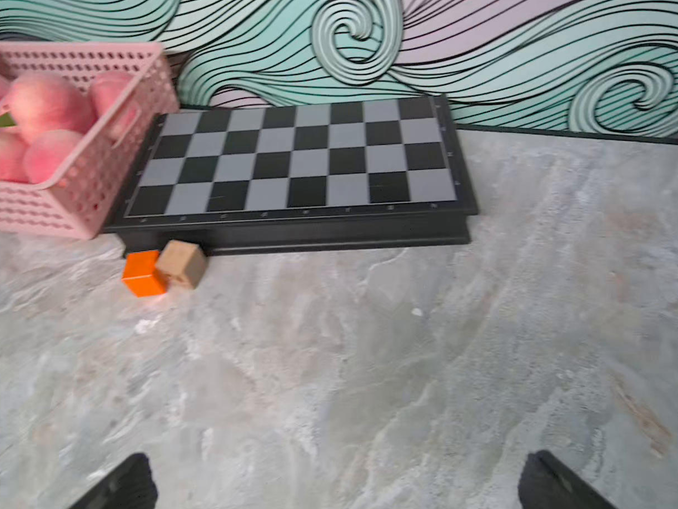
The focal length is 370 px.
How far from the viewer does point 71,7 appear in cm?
50.3

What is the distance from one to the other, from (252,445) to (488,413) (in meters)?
0.176

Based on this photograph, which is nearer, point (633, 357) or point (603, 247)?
point (633, 357)

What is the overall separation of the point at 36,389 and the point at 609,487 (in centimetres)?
43.8

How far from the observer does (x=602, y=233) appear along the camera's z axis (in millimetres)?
362

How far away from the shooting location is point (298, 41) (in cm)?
47.9

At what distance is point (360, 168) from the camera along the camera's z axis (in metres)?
0.378

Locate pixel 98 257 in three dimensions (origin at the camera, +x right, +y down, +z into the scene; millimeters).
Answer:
(-253, 3, 387)

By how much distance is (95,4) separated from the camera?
49.3 centimetres

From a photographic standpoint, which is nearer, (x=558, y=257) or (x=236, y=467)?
(x=236, y=467)

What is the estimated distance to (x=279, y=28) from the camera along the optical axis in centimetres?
47.3

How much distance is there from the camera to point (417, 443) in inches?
10.58

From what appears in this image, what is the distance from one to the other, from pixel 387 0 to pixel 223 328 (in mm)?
380

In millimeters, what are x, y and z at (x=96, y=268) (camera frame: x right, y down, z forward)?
(-249, 14, 378)

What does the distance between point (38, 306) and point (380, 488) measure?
352 mm

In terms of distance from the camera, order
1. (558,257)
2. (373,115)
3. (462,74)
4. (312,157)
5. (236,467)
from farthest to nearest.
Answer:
1. (462,74)
2. (373,115)
3. (312,157)
4. (558,257)
5. (236,467)

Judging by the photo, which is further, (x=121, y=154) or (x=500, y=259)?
(x=121, y=154)

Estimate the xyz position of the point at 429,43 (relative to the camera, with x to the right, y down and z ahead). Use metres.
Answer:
(0.109, -0.236, 0.454)

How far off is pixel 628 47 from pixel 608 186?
0.153m

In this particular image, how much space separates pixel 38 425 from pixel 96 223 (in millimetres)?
189

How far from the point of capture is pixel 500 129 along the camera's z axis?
19.90 inches

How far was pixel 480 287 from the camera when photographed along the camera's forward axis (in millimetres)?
336

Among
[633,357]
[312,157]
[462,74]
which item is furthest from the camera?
[462,74]
